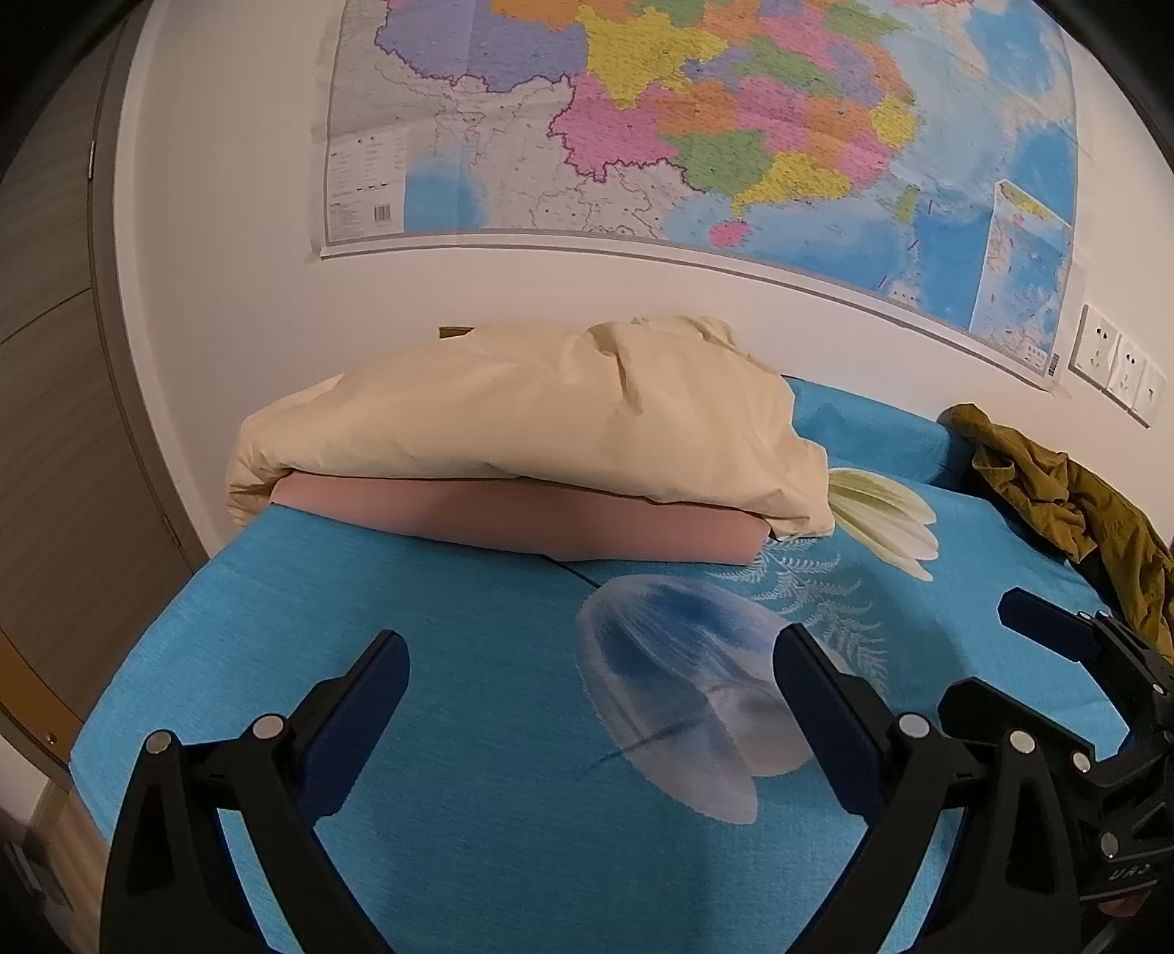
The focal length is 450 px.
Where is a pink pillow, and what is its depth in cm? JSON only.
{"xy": [514, 522], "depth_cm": 24.2}
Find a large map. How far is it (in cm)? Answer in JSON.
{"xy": [696, 125], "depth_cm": 29.1}
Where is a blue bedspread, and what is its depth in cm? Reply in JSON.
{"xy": [455, 733], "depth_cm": 16.7}
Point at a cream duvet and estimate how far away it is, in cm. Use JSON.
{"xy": [527, 419], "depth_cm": 23.9}
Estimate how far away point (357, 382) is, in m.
0.282
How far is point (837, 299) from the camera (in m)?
0.352
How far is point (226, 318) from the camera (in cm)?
53.9
